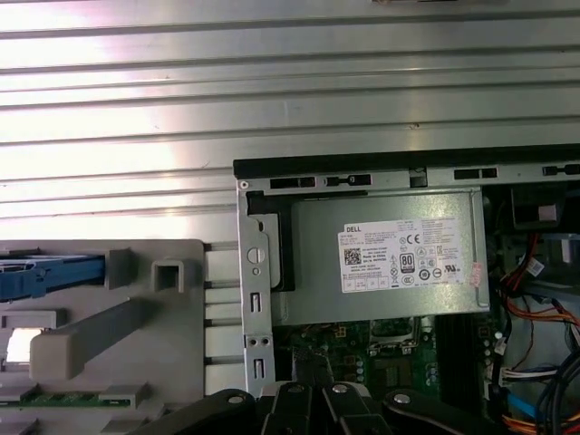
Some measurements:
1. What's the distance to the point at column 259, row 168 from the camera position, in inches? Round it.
8 in from the camera.
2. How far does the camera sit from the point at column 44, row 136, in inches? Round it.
That's 15 in.
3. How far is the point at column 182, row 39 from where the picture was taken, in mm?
I'd estimate 383 mm.
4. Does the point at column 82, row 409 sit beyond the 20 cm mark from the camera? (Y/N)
Y.
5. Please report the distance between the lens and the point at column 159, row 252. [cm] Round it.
Approximately 37 cm.
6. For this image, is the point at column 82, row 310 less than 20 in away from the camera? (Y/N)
Y.
